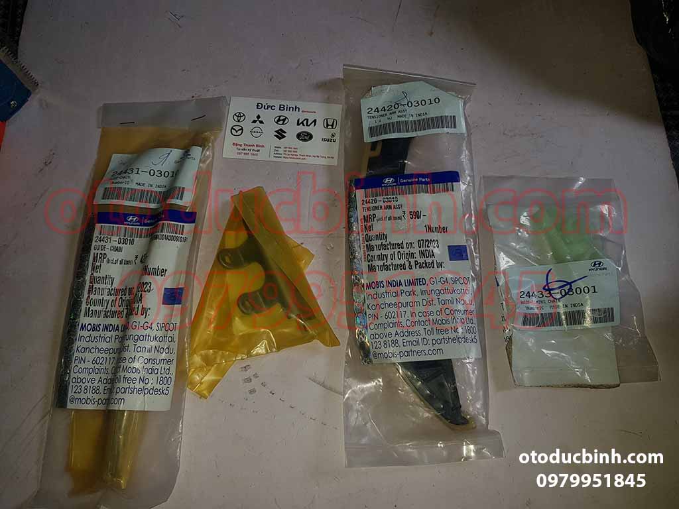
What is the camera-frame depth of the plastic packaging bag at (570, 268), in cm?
36.9
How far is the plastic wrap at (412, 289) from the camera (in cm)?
37.3
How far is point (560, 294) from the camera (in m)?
0.36
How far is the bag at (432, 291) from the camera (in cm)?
37.3
